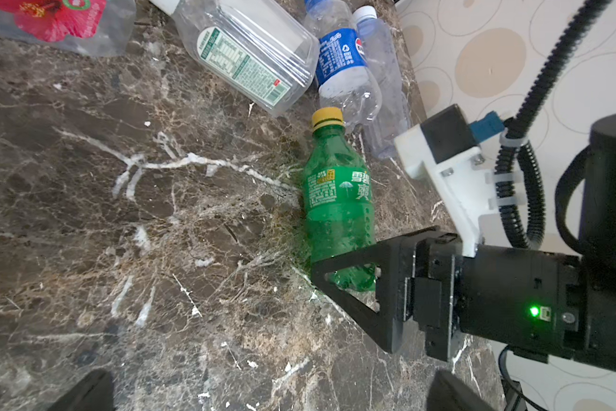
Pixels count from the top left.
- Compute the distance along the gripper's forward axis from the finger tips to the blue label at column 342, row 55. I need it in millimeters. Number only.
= 290
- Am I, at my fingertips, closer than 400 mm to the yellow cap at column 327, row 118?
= yes
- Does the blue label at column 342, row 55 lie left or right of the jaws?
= right
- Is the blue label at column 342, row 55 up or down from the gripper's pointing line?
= up
